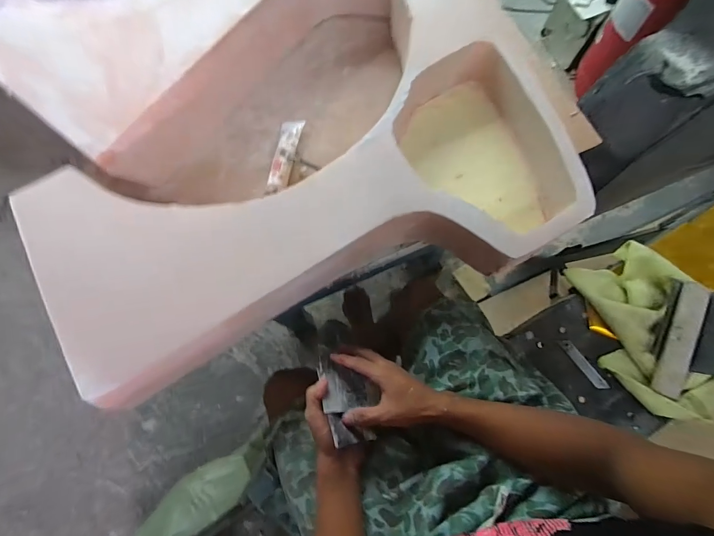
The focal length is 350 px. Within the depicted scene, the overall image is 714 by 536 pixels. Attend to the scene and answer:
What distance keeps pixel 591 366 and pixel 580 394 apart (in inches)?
2.03

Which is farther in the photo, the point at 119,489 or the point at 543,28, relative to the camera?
the point at 543,28

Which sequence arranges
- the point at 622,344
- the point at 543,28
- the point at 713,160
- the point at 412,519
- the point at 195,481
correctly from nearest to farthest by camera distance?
the point at 412,519 < the point at 622,344 < the point at 195,481 < the point at 713,160 < the point at 543,28

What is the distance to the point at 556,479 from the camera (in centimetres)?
44.4

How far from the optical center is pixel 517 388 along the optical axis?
515mm

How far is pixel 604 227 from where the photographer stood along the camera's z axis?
1.435 m

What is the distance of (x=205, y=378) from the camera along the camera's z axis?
1309 millimetres

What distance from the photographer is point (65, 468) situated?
130.3 cm

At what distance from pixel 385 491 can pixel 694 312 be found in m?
0.585

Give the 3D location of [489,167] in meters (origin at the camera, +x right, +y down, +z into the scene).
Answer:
(0.228, -0.174, 0.608)

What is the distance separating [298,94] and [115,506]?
1489 millimetres

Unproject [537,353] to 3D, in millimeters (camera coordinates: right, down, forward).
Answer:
(327, 156, 640)

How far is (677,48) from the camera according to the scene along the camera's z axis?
752mm

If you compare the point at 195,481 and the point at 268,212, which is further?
the point at 195,481

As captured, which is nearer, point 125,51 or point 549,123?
point 549,123

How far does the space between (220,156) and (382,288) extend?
793mm

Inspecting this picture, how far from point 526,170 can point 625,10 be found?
115.7cm

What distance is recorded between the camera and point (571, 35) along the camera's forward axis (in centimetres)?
150.5

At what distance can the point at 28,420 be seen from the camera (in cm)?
135.9

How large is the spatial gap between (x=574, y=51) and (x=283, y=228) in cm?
169.9

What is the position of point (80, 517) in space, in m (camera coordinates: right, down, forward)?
(-0.981, 0.883, 1.253)

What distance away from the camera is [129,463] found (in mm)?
1265

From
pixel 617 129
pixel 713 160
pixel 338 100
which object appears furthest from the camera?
pixel 713 160
